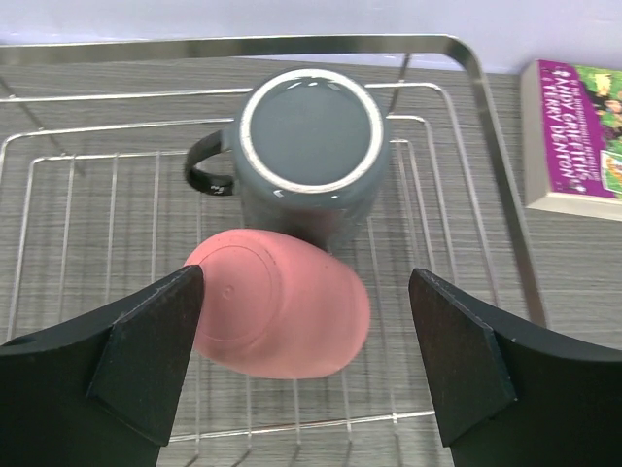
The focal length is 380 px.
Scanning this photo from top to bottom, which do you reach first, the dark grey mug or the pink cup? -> The dark grey mug.
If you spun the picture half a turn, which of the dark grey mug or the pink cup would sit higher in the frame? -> The pink cup.
